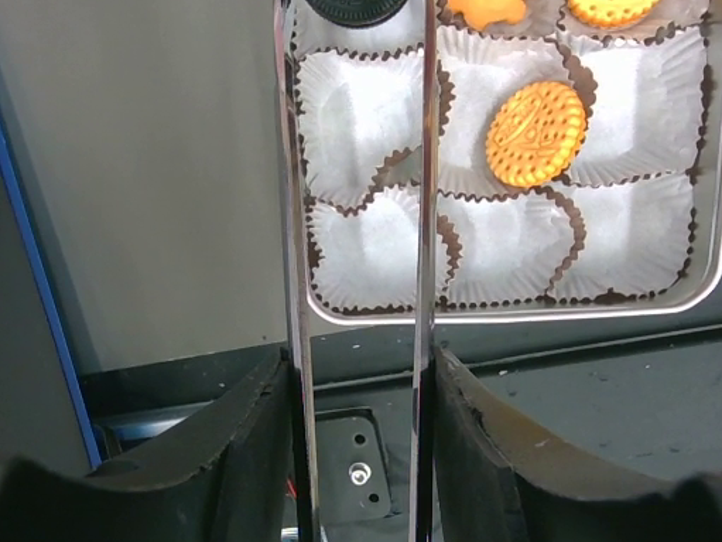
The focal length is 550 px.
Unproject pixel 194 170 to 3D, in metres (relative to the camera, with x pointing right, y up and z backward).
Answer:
(-0.092, 0.055, -0.305)

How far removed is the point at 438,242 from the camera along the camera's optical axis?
27.2 centimetres

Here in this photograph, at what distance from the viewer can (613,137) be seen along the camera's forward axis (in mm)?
265

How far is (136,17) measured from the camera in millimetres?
289

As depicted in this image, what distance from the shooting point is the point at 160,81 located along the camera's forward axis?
29.6 centimetres

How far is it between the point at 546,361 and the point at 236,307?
180 millimetres

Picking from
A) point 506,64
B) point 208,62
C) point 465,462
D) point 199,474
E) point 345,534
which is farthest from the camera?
point 345,534

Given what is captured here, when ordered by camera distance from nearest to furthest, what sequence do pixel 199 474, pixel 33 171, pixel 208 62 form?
pixel 199 474, pixel 208 62, pixel 33 171

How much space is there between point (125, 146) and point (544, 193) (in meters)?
0.224

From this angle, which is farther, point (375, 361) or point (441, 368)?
point (375, 361)

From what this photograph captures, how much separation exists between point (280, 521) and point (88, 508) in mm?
87

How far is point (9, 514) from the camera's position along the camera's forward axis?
0.036 metres

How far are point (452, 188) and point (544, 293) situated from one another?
0.222 feet

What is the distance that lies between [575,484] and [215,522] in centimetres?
4.5

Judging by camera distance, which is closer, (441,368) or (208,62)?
(441,368)

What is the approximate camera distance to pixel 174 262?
318 mm

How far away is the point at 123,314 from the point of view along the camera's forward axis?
0.329m

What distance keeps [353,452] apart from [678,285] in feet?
0.648

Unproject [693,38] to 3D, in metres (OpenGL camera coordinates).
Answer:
(0.144, 0.101, -0.242)

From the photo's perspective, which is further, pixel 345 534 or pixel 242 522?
pixel 345 534

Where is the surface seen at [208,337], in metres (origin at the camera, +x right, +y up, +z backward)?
(-0.091, -0.040, -0.327)

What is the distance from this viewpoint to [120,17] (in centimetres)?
29.0

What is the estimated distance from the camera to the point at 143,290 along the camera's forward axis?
32.4 centimetres
